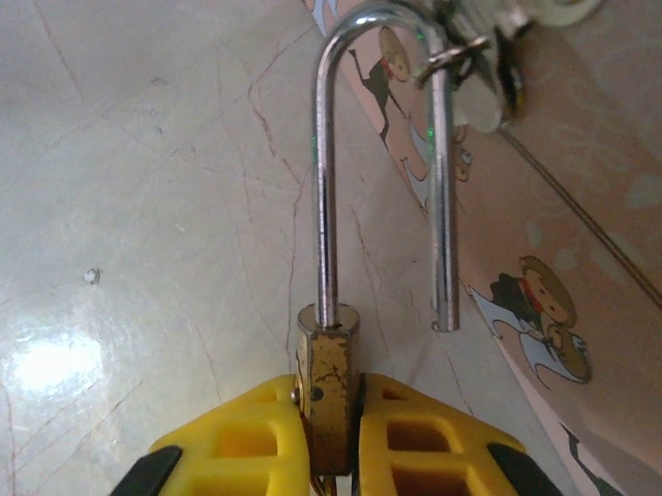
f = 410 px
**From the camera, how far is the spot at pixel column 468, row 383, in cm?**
Approximately 10.3 cm

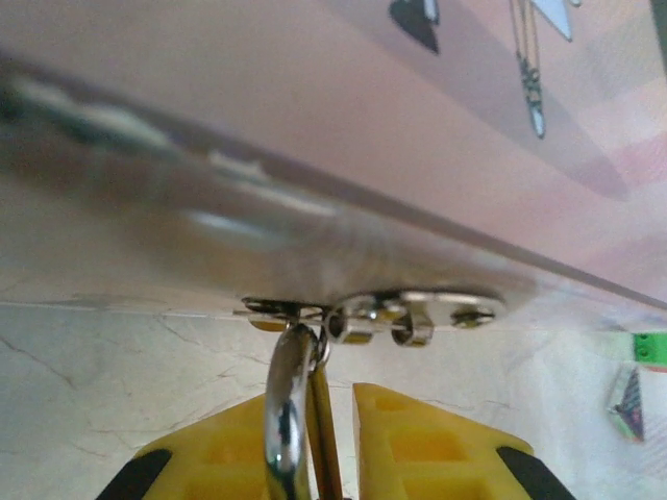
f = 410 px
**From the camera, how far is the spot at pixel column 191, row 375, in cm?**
Approximately 11.4 cm

